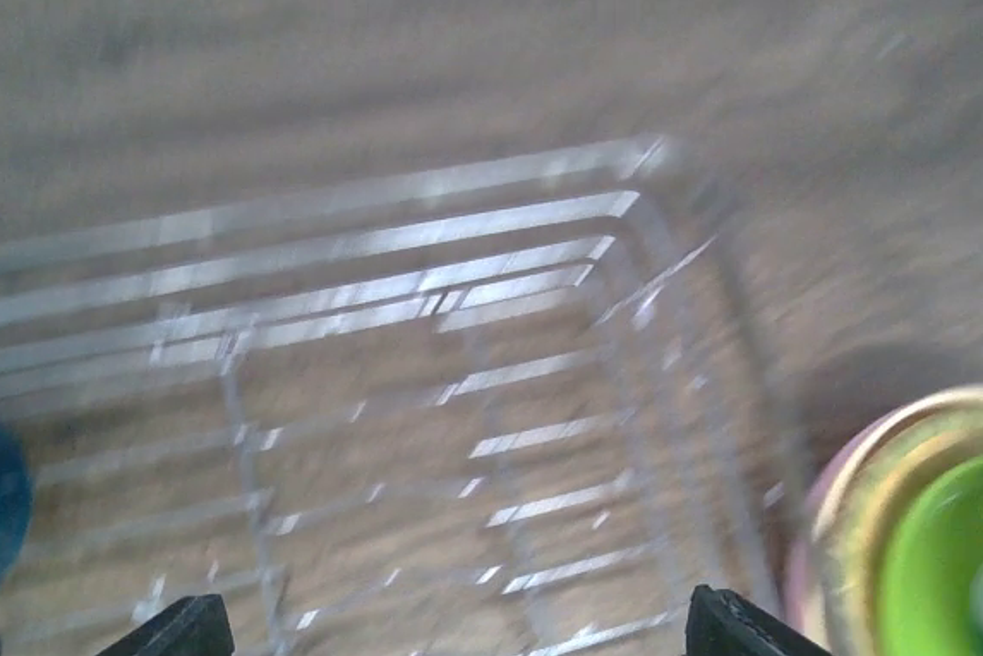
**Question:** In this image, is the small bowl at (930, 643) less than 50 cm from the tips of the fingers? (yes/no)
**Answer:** yes

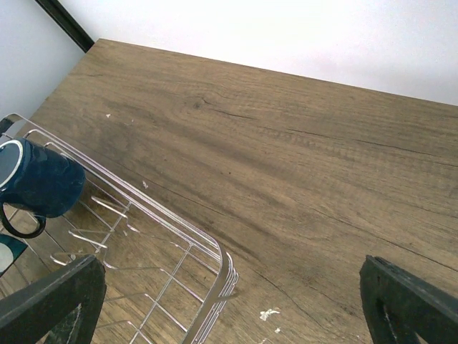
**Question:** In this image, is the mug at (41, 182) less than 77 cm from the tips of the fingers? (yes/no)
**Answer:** yes

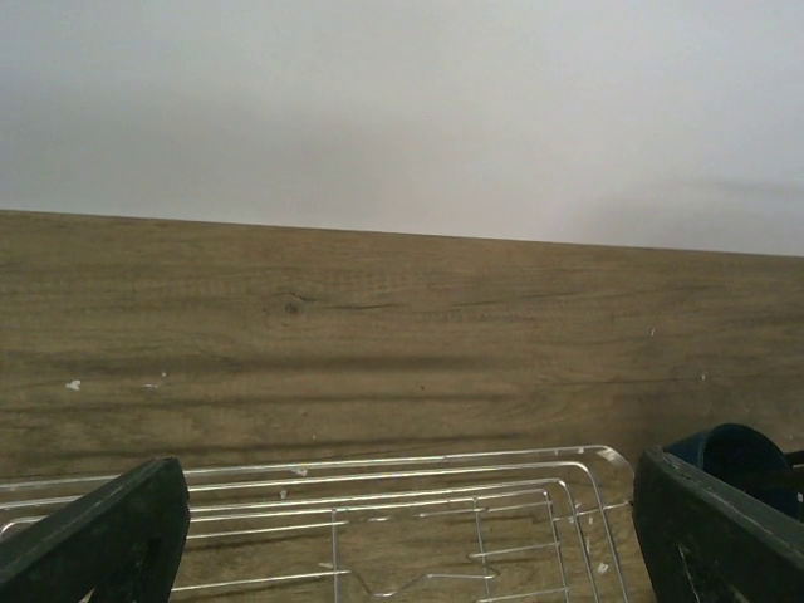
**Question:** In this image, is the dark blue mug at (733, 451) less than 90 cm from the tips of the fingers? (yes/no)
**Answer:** yes

